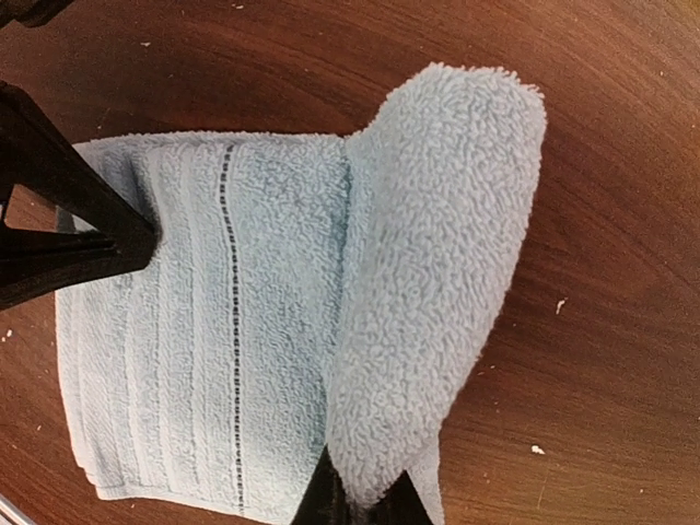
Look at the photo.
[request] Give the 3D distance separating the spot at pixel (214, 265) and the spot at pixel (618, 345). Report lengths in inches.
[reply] Close to 7.2 inches.
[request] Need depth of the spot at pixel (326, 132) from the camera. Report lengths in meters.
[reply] I'd say 0.140 meters.
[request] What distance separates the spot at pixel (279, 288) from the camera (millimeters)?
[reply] Its depth is about 123 millimeters.
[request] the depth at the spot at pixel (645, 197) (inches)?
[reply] It's 5.8 inches away.
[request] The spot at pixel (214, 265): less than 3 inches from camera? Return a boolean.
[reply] False
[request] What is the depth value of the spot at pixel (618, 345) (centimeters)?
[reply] 14.6 centimeters from the camera.
